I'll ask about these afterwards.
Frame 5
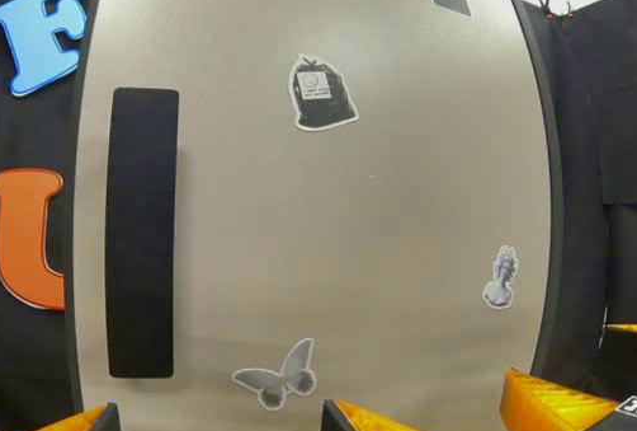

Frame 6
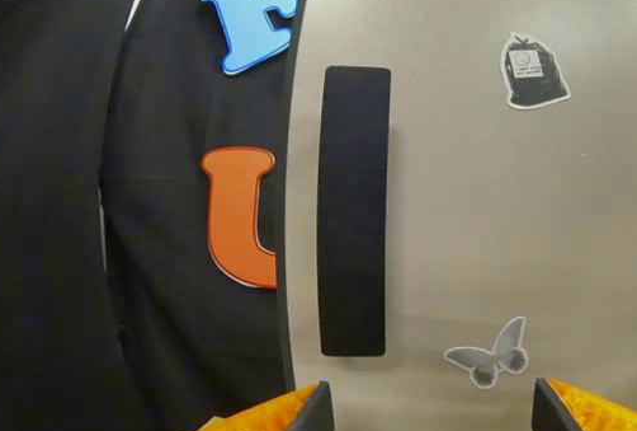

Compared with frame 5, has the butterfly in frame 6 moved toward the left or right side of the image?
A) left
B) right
B
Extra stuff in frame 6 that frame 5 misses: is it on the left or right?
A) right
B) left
B
